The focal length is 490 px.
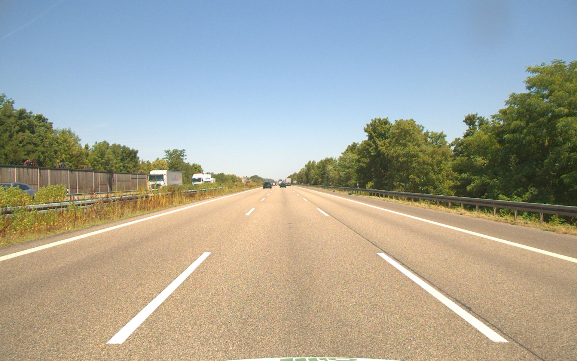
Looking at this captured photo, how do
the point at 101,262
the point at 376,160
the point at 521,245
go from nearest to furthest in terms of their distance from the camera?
the point at 101,262, the point at 521,245, the point at 376,160

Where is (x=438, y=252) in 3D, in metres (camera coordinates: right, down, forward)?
(3.22, 1.58, 10.73)

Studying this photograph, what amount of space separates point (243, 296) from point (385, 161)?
5416cm

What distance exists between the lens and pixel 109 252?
10.7 metres

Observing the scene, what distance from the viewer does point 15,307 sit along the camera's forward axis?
235 inches

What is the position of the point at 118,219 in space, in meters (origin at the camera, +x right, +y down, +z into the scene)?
(-7.01, 1.60, 19.51)

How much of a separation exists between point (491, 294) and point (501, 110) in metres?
27.0

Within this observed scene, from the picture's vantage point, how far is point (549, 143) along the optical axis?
28550 mm

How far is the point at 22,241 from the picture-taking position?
40.4ft

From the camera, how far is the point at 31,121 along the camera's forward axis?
58073mm

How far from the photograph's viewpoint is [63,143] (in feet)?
220

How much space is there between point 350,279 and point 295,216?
14.3 metres

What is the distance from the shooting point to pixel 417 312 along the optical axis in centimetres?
575

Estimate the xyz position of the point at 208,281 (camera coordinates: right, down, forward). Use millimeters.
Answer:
(-1315, 1533, 7545)

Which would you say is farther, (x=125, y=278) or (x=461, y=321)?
(x=125, y=278)

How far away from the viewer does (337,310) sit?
5.81m

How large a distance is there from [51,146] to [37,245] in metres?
56.7

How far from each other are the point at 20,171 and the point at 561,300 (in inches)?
2211

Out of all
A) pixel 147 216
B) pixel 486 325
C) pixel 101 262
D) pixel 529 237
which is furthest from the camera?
pixel 147 216

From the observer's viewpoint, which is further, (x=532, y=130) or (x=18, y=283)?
(x=532, y=130)

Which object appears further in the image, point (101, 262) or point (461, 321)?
point (101, 262)

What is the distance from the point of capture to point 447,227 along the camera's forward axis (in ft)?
55.2

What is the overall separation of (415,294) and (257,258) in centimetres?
399
